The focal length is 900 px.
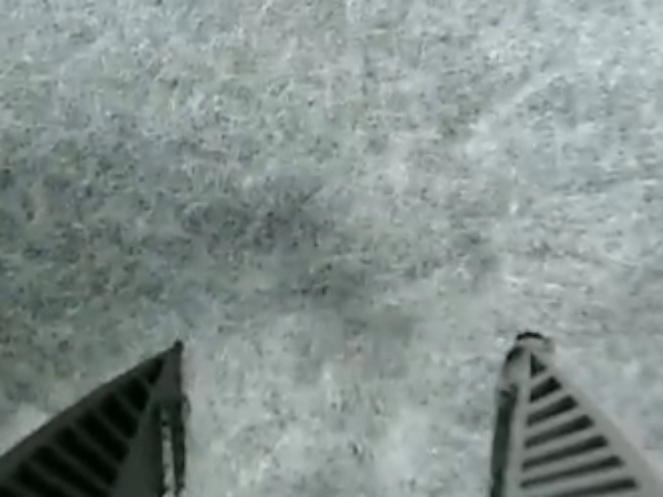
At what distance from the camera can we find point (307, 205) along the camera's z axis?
0.560 feet

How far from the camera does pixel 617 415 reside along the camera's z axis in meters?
0.170

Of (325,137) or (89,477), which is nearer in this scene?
(89,477)

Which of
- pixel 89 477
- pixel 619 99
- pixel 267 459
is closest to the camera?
pixel 89 477

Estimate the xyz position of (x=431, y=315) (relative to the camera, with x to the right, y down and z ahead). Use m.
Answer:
(0.018, 0.012, 0.169)

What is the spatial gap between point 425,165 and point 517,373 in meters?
0.063

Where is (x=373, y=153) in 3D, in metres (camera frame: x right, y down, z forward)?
(0.008, -0.018, 0.175)

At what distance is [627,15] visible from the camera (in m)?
0.188

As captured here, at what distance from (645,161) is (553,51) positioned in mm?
27

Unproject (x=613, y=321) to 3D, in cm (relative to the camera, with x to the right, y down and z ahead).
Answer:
(5.1, 1.3, 17.4)

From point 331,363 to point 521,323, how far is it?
0.036 meters

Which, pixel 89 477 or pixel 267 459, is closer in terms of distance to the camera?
pixel 89 477

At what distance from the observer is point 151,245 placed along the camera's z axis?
0.165 meters

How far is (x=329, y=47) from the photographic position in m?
0.178

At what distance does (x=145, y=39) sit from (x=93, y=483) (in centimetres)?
9.9

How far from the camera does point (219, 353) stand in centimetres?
16.3

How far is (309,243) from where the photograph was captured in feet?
0.555

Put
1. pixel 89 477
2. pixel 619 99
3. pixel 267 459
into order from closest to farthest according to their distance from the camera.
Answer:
pixel 89 477 < pixel 267 459 < pixel 619 99

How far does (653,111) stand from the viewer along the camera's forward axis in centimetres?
18.4

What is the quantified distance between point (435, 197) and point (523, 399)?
6.5cm

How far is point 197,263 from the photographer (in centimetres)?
16.6

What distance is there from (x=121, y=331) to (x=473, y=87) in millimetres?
82

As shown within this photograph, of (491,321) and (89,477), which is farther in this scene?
(491,321)
